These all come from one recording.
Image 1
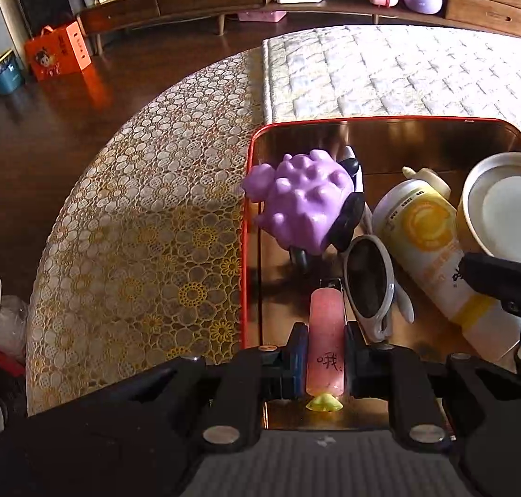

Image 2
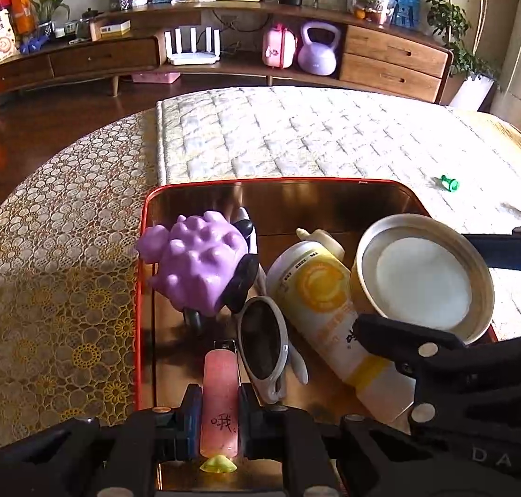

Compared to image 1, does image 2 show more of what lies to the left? no
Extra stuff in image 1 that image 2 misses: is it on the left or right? left
